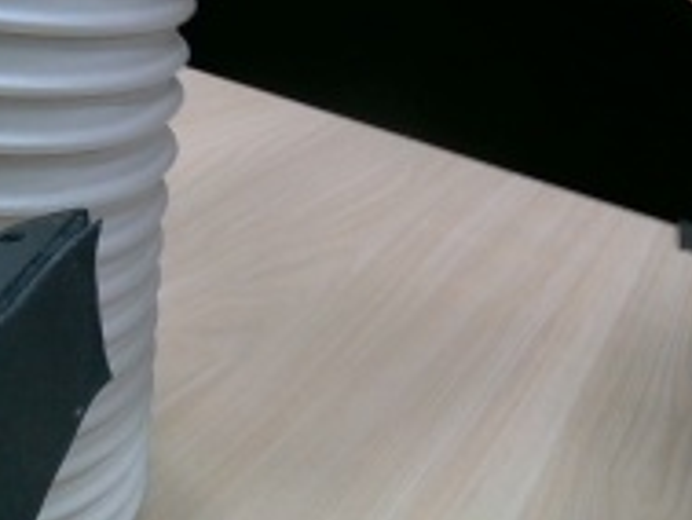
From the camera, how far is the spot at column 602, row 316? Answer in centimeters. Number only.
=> 40
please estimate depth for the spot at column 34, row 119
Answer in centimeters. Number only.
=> 15
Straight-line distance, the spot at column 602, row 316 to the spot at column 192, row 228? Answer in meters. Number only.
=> 0.21
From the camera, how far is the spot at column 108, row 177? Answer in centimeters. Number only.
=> 17
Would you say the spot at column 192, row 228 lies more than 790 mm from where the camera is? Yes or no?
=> no
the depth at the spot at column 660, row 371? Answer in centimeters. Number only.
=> 36
